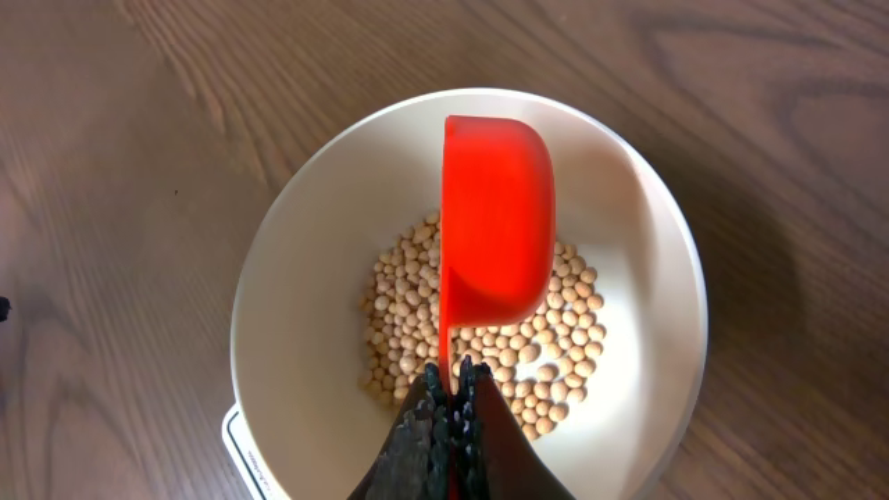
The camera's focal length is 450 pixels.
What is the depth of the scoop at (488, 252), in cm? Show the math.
Real size: about 2.6 cm
Endpoints: (441, 252), (551, 254)
Apparent size = sqrt((551 - 441)^2 + (254 - 252)^2) = 110 px
Depth = focal length * real size / apparent size = 450 * 2.6 / 110 = 10.6 cm
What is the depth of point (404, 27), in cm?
34.5
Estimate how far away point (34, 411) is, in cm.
32.6
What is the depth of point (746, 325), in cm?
21.3
